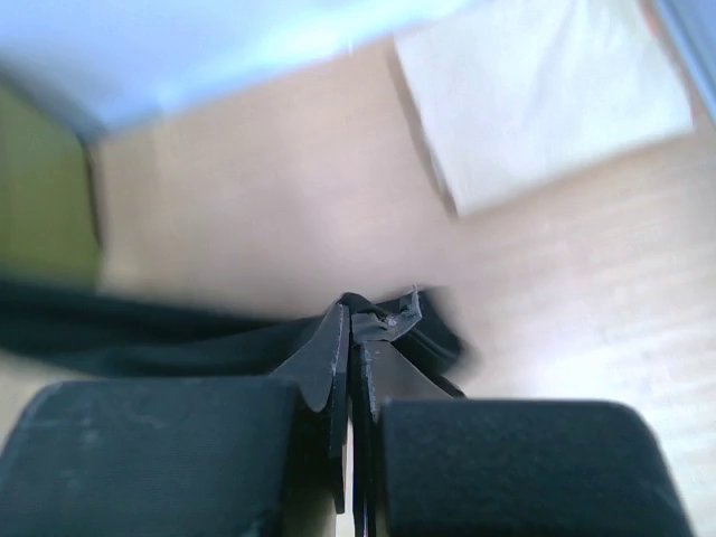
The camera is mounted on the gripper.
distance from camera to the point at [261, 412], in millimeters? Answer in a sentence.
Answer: From the viewpoint of this photo, the point at [261, 412] is 37mm away.
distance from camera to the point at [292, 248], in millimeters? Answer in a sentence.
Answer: From the viewpoint of this photo, the point at [292, 248] is 517mm away.
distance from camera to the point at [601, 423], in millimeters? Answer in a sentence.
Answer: From the viewpoint of this photo, the point at [601, 423] is 33mm away.
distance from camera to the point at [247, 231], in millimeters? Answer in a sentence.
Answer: From the viewpoint of this photo, the point at [247, 231] is 535mm away.
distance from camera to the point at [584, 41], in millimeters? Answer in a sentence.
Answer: From the viewpoint of this photo, the point at [584, 41] is 439mm away.
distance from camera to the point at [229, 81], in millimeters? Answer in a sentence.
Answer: From the viewpoint of this photo, the point at [229, 81] is 592mm away.
